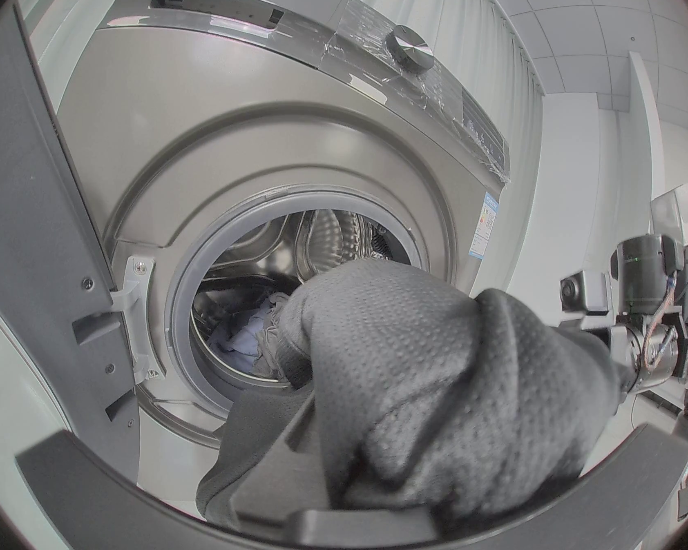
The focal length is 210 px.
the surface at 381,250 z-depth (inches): 12.3
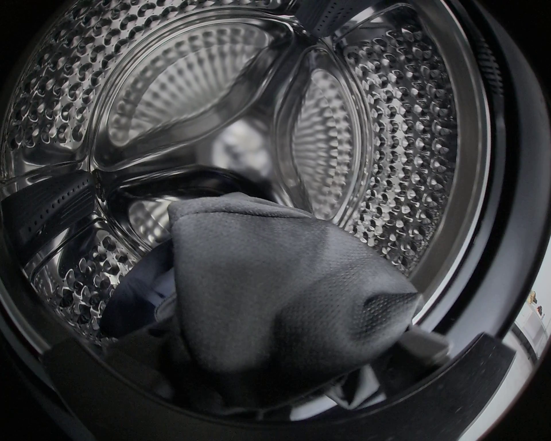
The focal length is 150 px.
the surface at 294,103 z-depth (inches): 6.9
